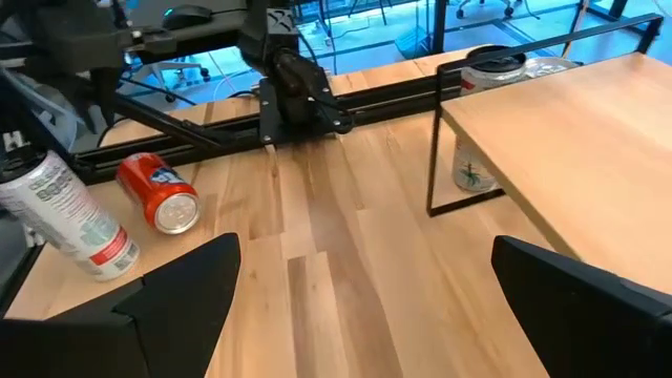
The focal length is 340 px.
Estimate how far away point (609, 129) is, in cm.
24.3
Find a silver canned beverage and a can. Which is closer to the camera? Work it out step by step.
Silver canned beverage: pixel (494, 74), depth ≈ 30.9 cm
Can: pixel (152, 184), depth ≈ 39.9 cm
Compare the depths: 30.9 < 39.9
Closer: silver canned beverage
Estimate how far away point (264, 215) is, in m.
0.434
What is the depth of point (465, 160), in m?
0.390
